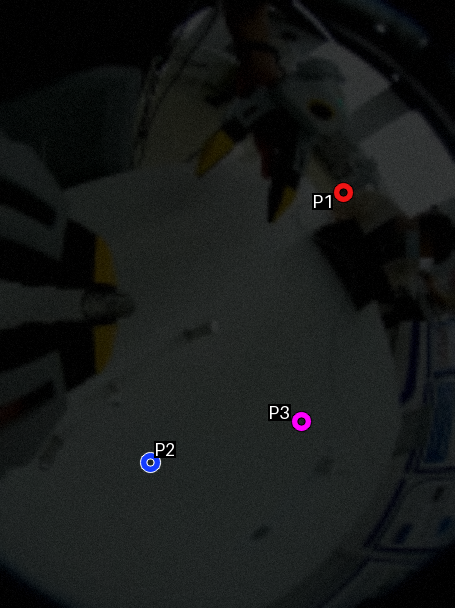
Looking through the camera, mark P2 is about 6.7 inches away.
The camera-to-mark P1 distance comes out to 31.5 inches.
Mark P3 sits 11.5 inches from the camera.
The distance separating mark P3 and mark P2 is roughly 9.3 inches.
